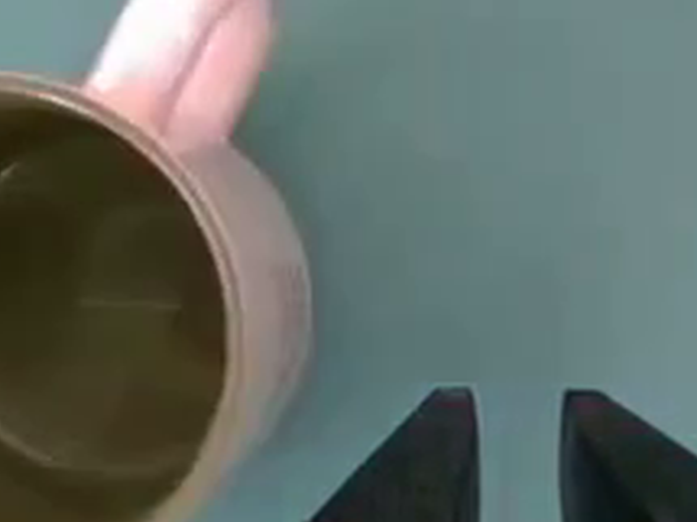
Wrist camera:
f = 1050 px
Input: Could you tell me how far apart the surface at (393, 251) and the surface at (53, 137) really are? (in mm)
Output: They're about 87 millimetres apart.
Input: Distance of the surface at (66, 235) relative to the surface at (1, 231)? (in mm)
Output: About 15 millimetres apart.
Input: What is the depth value of the surface at (63, 8)? (in mm)
Output: Approximately 274 millimetres.
Input: what depth is the surface at (53, 137) at
(in mm)
Output: 252 millimetres from the camera.
